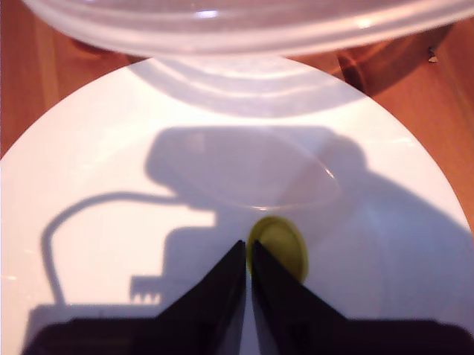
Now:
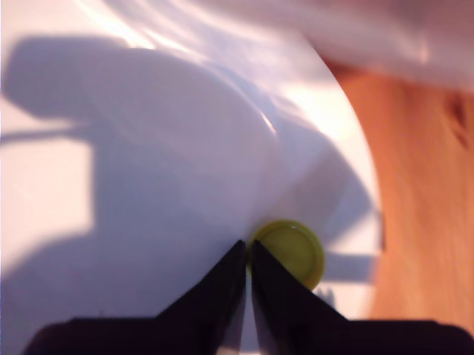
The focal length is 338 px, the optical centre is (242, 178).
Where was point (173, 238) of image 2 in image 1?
hidden
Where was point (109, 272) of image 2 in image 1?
hidden
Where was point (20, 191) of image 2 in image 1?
[129, 268]
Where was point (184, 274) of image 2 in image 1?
hidden
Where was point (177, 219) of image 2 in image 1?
hidden
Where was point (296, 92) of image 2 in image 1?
[350, 134]
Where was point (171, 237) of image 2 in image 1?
hidden
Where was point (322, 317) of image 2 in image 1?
on the gripper
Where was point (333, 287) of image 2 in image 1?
hidden
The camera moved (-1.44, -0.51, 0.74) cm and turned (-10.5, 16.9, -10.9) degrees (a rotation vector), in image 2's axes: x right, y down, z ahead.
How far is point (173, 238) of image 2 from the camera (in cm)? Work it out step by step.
Same point in image 1: hidden, so can't triangulate
Estimated depth: about 13.3 cm
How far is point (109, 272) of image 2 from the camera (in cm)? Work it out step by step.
Same point in image 1: hidden, so can't triangulate
Estimated depth: about 12.7 cm
